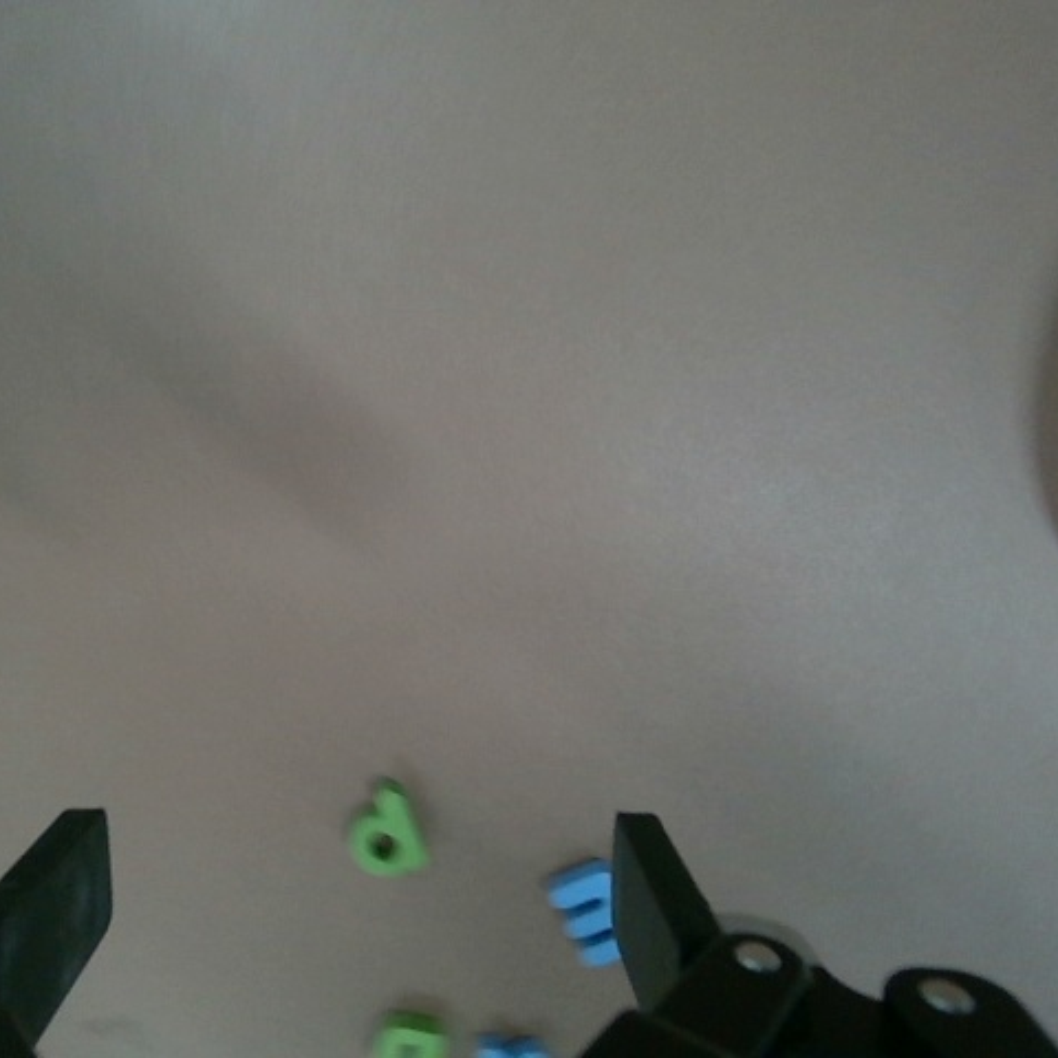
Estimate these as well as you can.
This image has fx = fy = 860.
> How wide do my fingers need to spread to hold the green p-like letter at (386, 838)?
0.026 meters.
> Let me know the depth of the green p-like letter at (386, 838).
0.315 meters.
